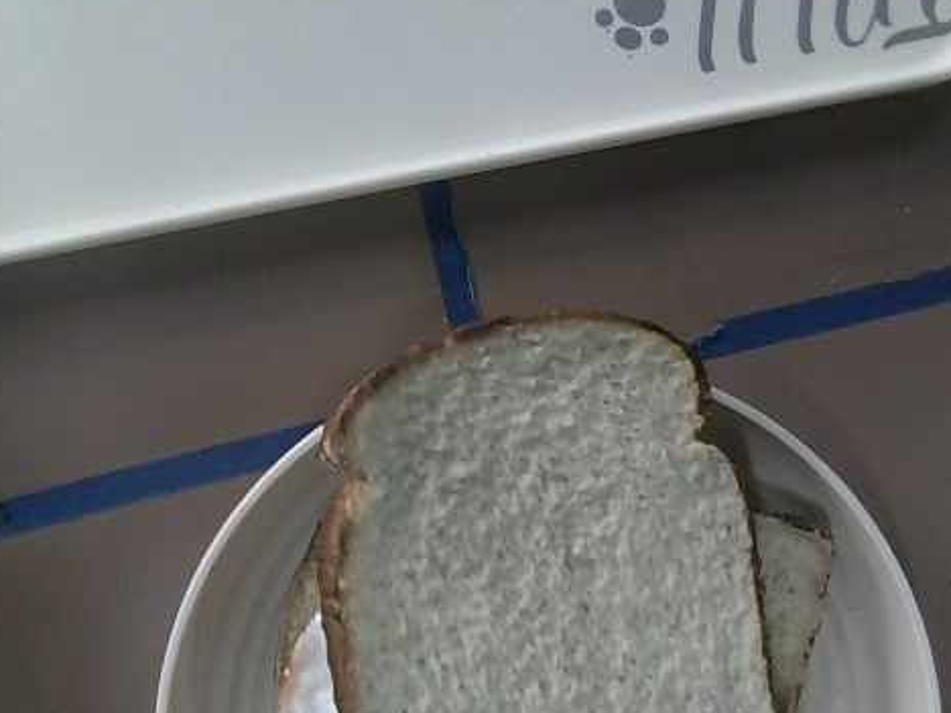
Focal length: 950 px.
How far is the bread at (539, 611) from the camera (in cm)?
22.8
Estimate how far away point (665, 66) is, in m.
0.27
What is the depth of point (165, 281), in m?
0.27
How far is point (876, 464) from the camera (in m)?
0.27
